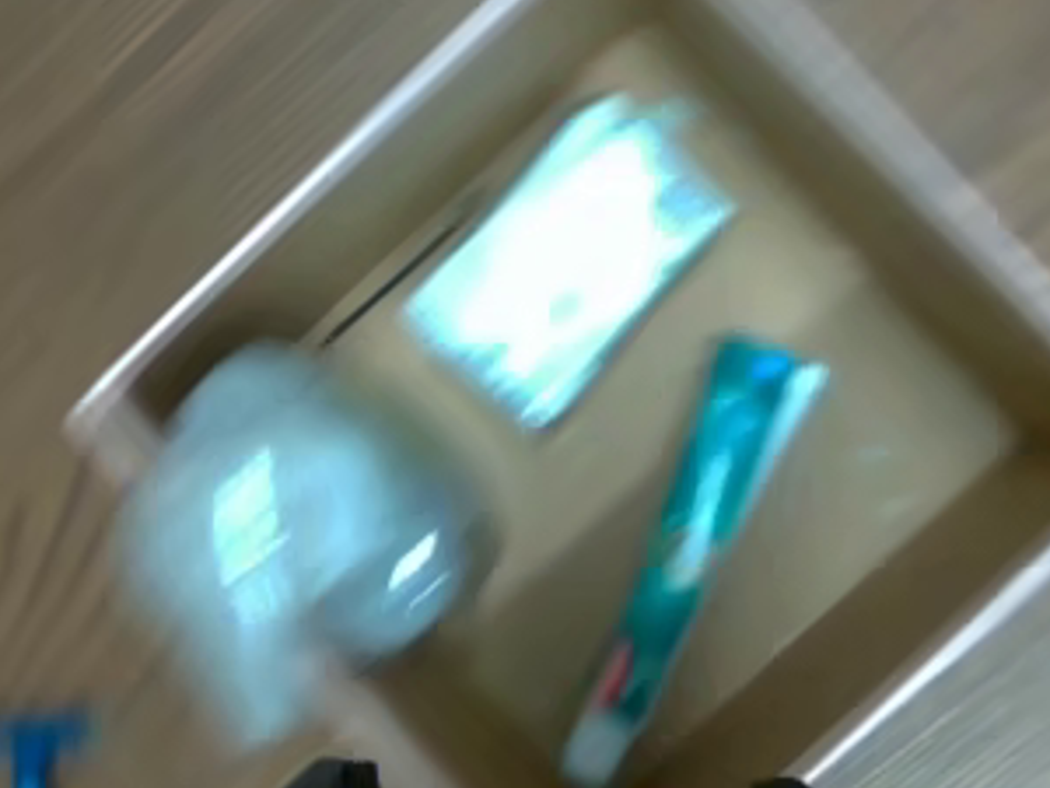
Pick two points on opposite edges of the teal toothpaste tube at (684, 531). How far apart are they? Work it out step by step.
Real size ≈ 15.0 cm
Opposite edges: (560, 770), (779, 351)
Size in the image = √((779 − 560)² + (770 − 351)²) = 473 px
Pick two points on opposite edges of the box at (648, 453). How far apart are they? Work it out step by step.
Real size ≈ 18.8 cm
Opposite edges: (357, 130), (884, 716)
Size in the image = √((884 − 357)² + (716 − 130)²) = 788 px
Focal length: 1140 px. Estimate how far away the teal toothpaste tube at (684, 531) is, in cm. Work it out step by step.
Depth = focal length × real size ÷ size in the image = 1140 × 15.0 ÷ 473 = 36.2 cm
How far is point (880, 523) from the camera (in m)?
0.36
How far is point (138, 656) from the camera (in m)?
0.38
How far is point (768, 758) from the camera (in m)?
0.29
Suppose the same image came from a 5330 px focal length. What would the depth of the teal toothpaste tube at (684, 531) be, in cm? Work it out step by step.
Depth = focal length × real size ÷ size in the image = 5330 × 15.0 ÷ 473 = 169.0 cm
